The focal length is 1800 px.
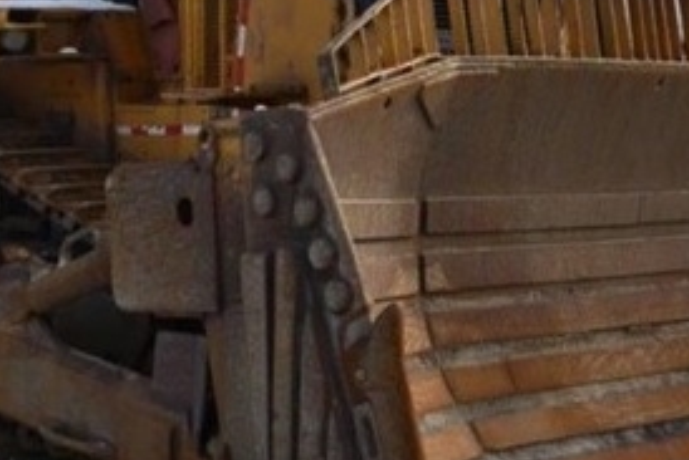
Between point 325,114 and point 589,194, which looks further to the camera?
point 589,194

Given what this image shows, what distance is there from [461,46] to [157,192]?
1041mm

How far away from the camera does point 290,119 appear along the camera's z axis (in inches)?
197

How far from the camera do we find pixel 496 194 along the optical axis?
574 centimetres

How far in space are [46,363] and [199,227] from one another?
1.38m

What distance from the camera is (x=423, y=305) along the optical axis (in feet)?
17.7

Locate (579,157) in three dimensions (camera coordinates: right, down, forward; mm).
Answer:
(772, -241, 5996)

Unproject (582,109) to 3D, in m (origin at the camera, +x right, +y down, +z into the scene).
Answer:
(0.77, -0.39, 5.90)

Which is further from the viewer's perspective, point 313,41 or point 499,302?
point 313,41

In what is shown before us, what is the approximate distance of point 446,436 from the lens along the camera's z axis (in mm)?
5199

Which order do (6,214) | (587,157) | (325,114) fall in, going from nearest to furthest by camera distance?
(325,114)
(587,157)
(6,214)

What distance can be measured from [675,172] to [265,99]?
1.53 metres

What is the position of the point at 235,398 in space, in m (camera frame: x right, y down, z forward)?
(-0.33, 0.51, 5.44)

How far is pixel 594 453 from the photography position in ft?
18.6

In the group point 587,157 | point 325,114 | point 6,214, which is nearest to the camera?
point 325,114

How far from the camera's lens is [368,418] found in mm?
4877

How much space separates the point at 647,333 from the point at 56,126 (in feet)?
10.0

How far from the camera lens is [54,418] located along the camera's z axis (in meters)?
6.47

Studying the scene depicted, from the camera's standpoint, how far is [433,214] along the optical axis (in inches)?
217

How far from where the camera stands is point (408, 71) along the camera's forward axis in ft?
17.4

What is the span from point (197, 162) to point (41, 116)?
2.82m

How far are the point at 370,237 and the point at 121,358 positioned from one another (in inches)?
67.6
